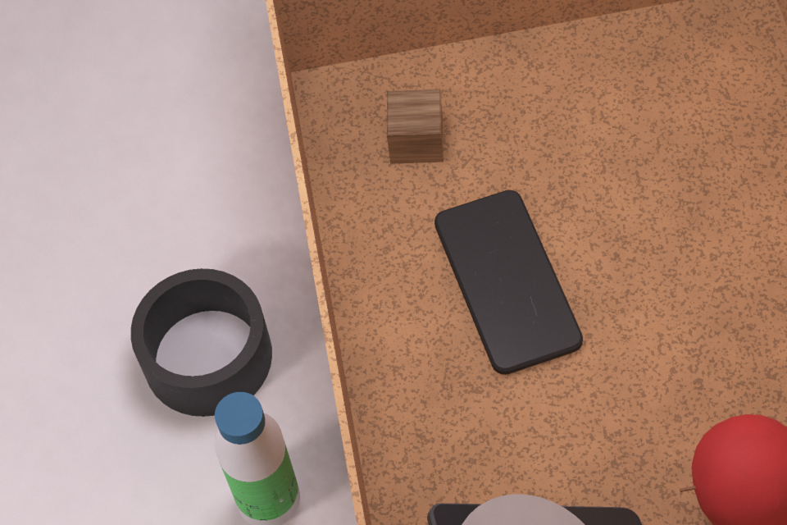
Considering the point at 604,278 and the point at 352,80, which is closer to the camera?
the point at 604,278

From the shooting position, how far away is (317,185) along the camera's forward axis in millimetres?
1295

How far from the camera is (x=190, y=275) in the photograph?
3.977ft

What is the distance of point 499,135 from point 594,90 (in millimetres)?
84

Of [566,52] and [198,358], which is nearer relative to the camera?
[198,358]

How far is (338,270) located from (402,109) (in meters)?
0.131

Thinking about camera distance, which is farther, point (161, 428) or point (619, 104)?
point (619, 104)

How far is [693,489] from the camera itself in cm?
111.2

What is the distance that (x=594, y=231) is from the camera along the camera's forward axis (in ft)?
4.131

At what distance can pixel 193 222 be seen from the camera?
4.233ft

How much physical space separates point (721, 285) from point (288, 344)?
1.040 ft

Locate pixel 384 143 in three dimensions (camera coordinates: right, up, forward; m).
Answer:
(-0.007, 0.091, 1.310)

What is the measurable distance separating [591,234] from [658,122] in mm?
112

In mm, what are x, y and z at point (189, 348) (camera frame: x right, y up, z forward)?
(-149, -62, 1238)

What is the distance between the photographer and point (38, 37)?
4.552 ft

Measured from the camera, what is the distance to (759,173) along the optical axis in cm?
127.4

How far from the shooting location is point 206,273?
3.976 feet
